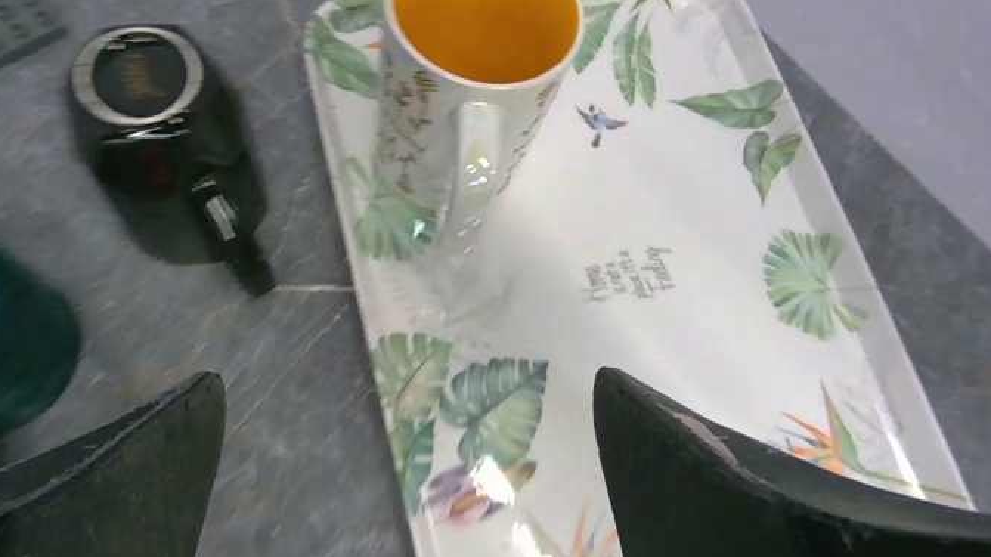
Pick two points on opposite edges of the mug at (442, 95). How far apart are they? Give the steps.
Actual size ≈ 7.9 cm
Edge pixels: (379, 91), (550, 103)
Apparent size = √((550 − 379)² + (103 − 91)²) = 171 px
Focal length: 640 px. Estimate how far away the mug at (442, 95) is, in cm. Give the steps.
Depth = focal length × actual size ÷ apparent size = 640 × 7.9 ÷ 171 = 29.6 cm
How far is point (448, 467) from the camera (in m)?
0.332
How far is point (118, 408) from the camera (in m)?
0.326
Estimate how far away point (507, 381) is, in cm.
34.9
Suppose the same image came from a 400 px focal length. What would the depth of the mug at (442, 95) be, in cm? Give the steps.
Depth = focal length × actual size ÷ apparent size = 400 × 7.9 ÷ 171 = 18.5 cm
